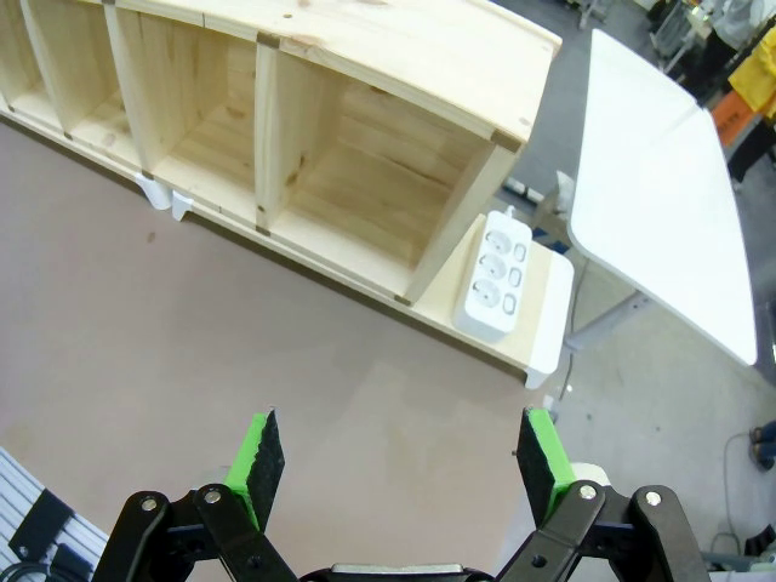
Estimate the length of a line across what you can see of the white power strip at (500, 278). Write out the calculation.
Physical size ≈ 7.6 cm
Opposite edges: (467, 269), (523, 285)
Size in pixels = sqrt((523 - 467)^2 + (285 - 269)^2) = 58 px
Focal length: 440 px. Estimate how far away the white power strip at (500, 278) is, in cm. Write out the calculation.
Distance from the camera = focal length * physical size / size in pixels = 440 * 7.6 / 58 = 57.7 cm
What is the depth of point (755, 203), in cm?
308.2
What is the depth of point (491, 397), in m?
0.566
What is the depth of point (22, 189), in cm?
51.1
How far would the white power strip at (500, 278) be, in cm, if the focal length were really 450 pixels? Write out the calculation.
Distance from the camera = focal length * physical size / size in pixels = 450 * 7.6 / 58 = 59.0 cm
